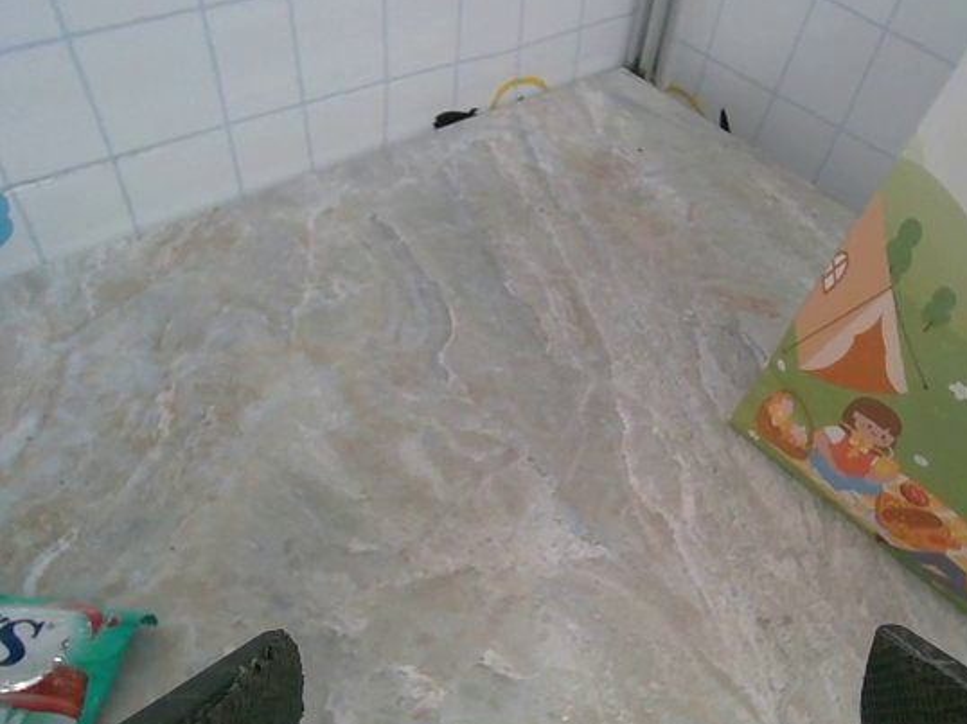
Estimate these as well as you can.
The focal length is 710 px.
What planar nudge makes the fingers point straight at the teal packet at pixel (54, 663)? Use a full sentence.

To center the teal packet at pixel (54, 663) on the tool axis, the gripper moves 0.211 m to the left and 0.143 m down.

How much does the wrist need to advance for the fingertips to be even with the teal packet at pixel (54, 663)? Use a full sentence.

Along where the gripper points, the separation between its tips and the teal packet at pixel (54, 663) is 0.135 m.

